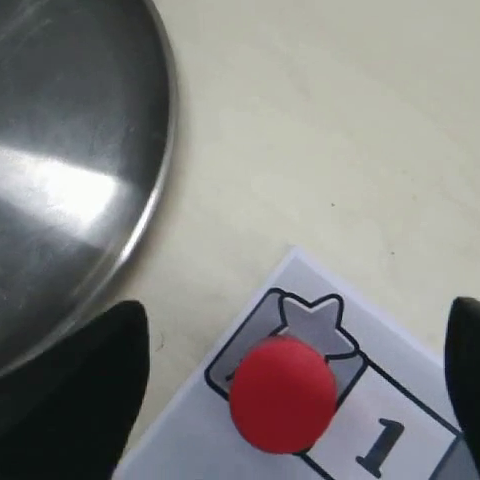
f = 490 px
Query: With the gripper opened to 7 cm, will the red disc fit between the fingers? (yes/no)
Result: yes
